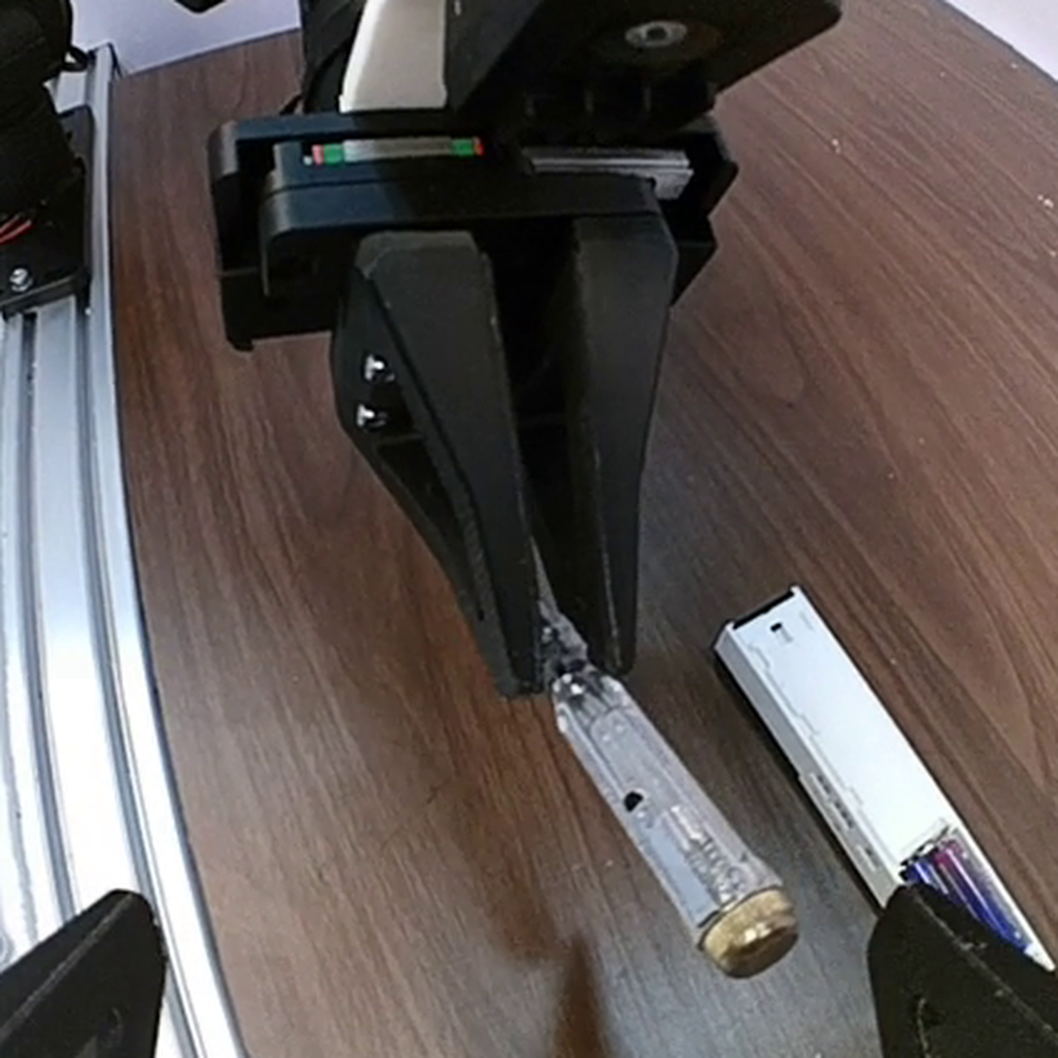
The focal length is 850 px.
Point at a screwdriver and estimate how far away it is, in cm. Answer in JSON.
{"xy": [729, 897], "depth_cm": 10.1}
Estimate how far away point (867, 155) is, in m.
0.440
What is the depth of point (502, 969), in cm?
21.8
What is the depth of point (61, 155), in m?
0.393
